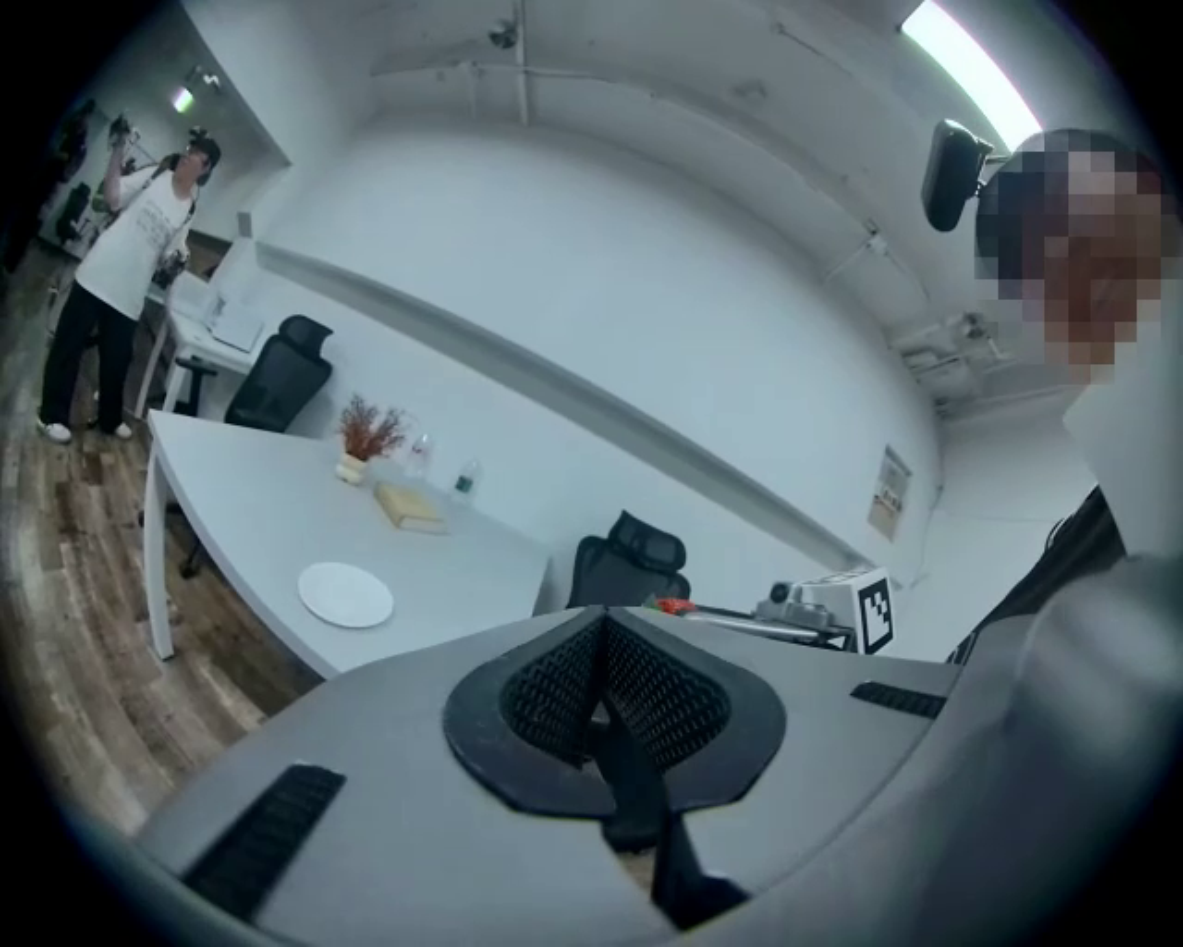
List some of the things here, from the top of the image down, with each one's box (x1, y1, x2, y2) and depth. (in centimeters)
- dried red flower bouquet: [338, 394, 405, 462]; 69.4 cm
- clear glass bottle: [392, 411, 423, 474]; 117.0 cm
- clear glass bottle: [405, 433, 434, 479]; 114.5 cm
- white vase: [335, 453, 368, 486]; 68.3 cm
- clear glass bottle: [451, 459, 482, 505]; 115.6 cm
- yellow book: [375, 483, 447, 535]; 69.1 cm
- black office chair: [567, 510, 691, 607]; 105.3 cm

